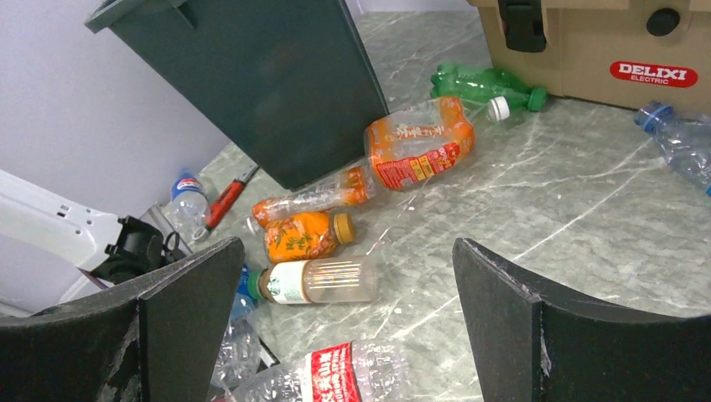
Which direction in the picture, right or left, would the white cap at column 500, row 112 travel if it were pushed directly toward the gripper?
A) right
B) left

B

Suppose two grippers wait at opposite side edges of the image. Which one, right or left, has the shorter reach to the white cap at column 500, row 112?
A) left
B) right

B

